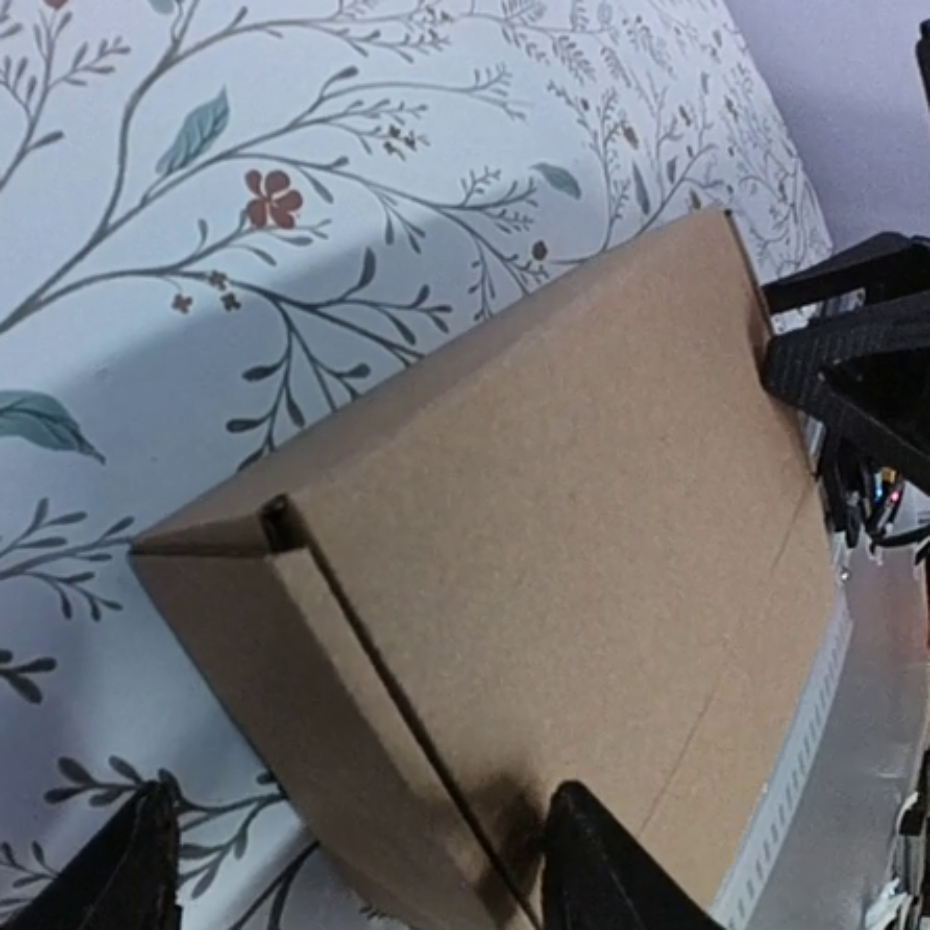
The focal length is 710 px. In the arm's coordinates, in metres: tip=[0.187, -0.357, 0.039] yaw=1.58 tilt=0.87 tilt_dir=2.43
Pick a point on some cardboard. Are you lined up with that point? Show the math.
Cardboard: pixel (536, 568)
Going straight down, the gripper lands at: (362, 822)
Error right in the picture ~ 0.023 m
Error up in the picture ~ 0.037 m
Picture right, in the arm's axes = (cos(yaw), sin(yaw)) = (cos(1.58), sin(1.58)) = (-0.009, 1.000)
Picture up, in the arm's axes = (-sin(yaw), cos(yaw)) = (-1.000, -0.009)
Move = error right * picture right + error up * picture up = 0.023 * (-0.009, 1.000) + 0.037 * (-1.000, -0.009) = (-0.037, 0.023) m
New position = tip + move = (0.187, -0.357) + (-0.037, 0.023) = (0.150, -0.334) m
Length of the move = sqrt((-0.037)**2 + 0.023**2) = 0.044 m
Lined up (within 0.02 m)? 0.044 >= 0.02, so no
